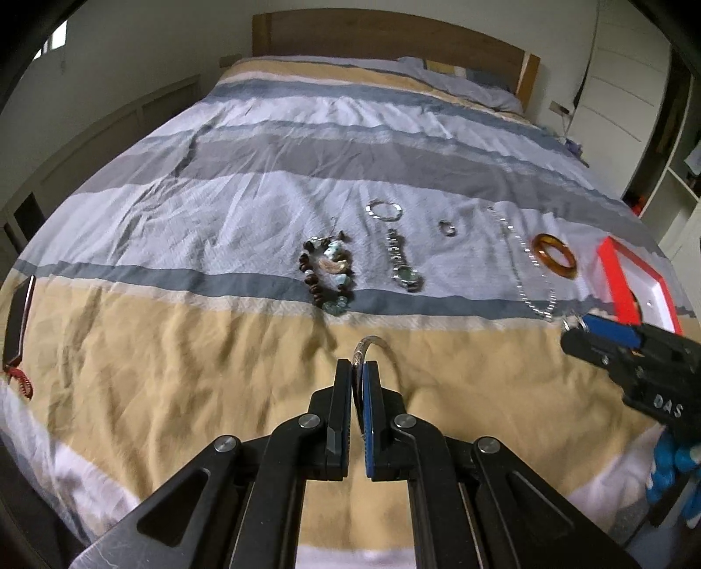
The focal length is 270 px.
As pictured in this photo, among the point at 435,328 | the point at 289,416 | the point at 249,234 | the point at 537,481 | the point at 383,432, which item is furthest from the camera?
the point at 249,234

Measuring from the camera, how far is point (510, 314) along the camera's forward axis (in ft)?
0.735

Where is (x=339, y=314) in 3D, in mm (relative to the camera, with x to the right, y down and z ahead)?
(-13, 13, 209)

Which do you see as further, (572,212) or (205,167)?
(572,212)

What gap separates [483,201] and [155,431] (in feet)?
1.468

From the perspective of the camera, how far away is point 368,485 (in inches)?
5.33

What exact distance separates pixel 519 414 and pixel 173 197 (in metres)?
0.449

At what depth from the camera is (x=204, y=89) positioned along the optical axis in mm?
1263

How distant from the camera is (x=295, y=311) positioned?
20.6cm

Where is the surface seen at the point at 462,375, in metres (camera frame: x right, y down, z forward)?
(0.080, 0.058, 0.187)

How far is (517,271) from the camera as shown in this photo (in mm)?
261

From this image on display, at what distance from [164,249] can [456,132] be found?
677mm

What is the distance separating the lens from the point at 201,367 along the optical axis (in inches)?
6.65

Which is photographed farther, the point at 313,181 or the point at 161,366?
the point at 313,181

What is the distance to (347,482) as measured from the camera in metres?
0.138

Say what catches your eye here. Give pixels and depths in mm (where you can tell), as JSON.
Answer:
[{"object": "beaded bracelet", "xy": [327, 276]}, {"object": "small ring", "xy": [448, 228]}, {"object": "thin silver bangle", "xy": [358, 359]}, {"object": "watch", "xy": [407, 275], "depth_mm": 242}, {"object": "silver ring bracelet", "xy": [384, 211]}, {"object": "striped bedspread", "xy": [219, 333], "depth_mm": 187}]

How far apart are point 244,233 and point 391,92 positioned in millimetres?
956

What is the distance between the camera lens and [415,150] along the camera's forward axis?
0.421 meters
